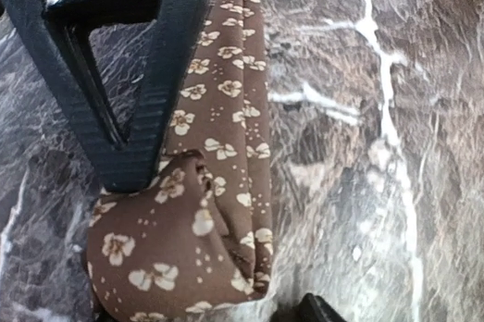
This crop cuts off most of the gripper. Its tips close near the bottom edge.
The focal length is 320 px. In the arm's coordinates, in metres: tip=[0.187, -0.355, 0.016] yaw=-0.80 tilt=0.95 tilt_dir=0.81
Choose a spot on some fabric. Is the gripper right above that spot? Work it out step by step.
Fabric: at (181, 247)
Going straight down, the gripper lands at: (218, 315)
Error right in the image: about -0.007 m
Error up in the image: about 0.017 m
Image right, in the arm's axes = (cos(yaw), sin(yaw)) = (cos(-0.80), sin(-0.80)) = (0.697, -0.717)
Image up, in the arm's axes = (-sin(yaw), cos(yaw)) = (0.717, 0.697)
Move = error right * image right + error up * image up = -0.007 * (0.697, -0.717) + 0.017 * (0.717, 0.697) = (0.007, 0.017) m
Target = tip + move = (0.187, -0.355) + (0.007, 0.017) = (0.194, -0.338) m
Distance to move = sqrt(0.007^2 + 0.017^2) = 0.018 m
Lined up (within 0.02 m)? 0.018 < 0.02, so yes
